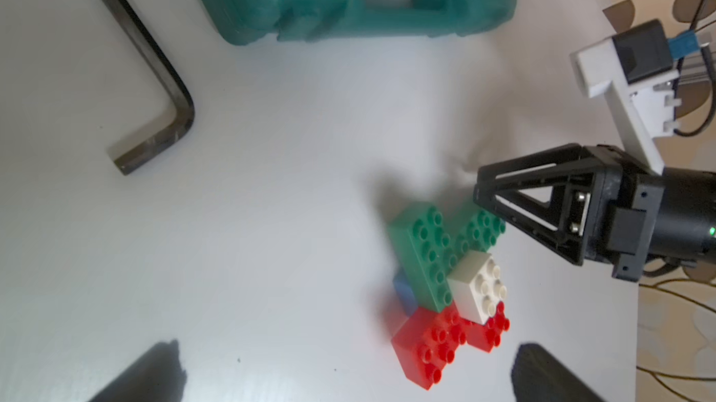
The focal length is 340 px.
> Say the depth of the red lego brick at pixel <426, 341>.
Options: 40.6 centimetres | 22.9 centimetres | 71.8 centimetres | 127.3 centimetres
22.9 centimetres
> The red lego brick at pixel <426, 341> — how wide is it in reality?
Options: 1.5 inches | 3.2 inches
1.5 inches
